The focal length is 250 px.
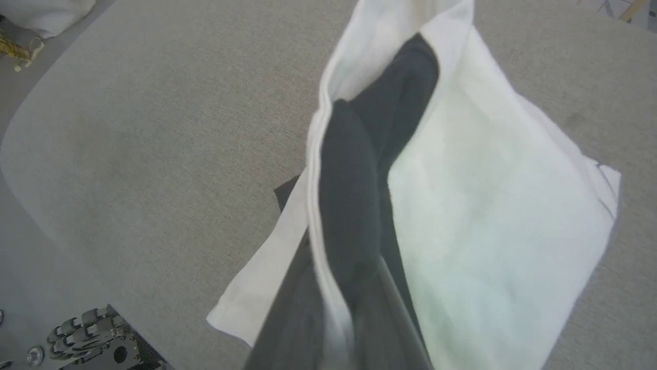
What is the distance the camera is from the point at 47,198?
241mm

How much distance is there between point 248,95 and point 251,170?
0.242ft

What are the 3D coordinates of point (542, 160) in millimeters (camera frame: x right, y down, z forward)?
(142, -16, 165)

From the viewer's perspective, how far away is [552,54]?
0.210 m

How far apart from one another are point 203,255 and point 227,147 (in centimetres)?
8.9

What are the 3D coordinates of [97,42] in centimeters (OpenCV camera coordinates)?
(-29.2, -17.9, 30.6)

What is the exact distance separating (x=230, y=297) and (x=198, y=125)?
149 mm

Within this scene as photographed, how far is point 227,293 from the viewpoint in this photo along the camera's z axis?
0.605 feet

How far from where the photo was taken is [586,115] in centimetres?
18.6

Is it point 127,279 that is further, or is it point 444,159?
point 127,279

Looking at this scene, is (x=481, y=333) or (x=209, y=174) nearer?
(x=481, y=333)

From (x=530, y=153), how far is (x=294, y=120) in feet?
0.568

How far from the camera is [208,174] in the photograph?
0.691 ft

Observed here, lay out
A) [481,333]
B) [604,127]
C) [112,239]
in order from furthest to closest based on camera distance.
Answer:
[112,239] → [604,127] → [481,333]

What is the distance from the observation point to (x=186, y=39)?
0.887 feet

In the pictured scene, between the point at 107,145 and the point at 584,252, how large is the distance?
15.71 inches

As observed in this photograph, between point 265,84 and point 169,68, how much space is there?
11.6 centimetres

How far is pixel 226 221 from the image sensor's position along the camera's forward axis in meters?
0.198

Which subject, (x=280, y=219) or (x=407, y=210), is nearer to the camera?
(x=407, y=210)

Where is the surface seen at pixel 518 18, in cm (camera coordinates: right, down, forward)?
(17.9, -15.5, 23.0)

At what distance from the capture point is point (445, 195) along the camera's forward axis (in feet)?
0.554

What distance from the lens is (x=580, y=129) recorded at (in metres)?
0.183

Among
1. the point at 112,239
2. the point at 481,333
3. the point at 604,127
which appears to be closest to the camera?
the point at 481,333
